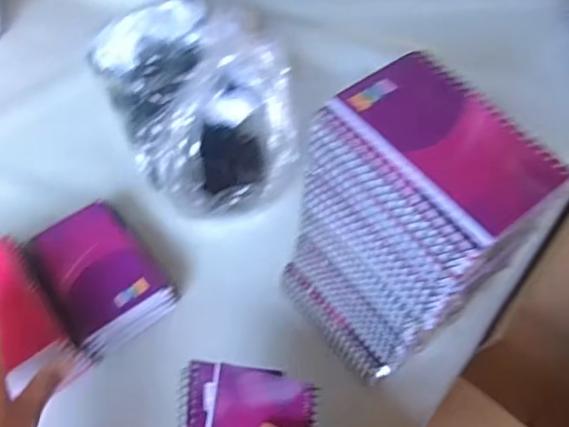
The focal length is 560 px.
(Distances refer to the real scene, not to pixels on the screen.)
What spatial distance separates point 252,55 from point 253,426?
36.1 cm

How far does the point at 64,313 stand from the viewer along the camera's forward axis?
20.09 inches

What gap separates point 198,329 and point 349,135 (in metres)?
0.303

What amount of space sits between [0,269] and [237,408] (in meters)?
0.256

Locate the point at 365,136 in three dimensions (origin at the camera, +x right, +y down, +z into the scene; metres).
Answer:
(0.049, -0.047, 0.342)

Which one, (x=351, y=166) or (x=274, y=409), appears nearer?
(x=351, y=166)

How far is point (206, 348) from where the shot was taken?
1.854ft

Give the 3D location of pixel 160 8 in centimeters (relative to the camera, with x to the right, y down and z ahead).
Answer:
(-14.8, -24.5, 64.9)

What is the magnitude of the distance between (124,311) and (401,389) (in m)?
0.263

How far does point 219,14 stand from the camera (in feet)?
2.237

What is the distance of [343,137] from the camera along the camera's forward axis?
0.352 m

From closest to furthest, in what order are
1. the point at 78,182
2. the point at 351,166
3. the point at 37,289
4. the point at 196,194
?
1. the point at 351,166
2. the point at 37,289
3. the point at 196,194
4. the point at 78,182

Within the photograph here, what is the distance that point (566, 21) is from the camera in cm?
81.1

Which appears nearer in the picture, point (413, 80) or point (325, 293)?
point (413, 80)

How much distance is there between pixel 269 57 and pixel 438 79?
0.848 ft

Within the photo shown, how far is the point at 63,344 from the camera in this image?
48.7cm

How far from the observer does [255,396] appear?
0.430 m

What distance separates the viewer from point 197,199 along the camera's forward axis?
0.582m

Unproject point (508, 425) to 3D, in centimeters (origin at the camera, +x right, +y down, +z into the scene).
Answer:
(24.1, 22.8, 63.2)

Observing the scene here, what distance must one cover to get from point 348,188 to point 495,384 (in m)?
0.722

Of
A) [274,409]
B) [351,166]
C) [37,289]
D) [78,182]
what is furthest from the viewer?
[78,182]

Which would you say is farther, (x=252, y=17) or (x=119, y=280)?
(x=252, y=17)

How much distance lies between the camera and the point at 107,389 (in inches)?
20.46
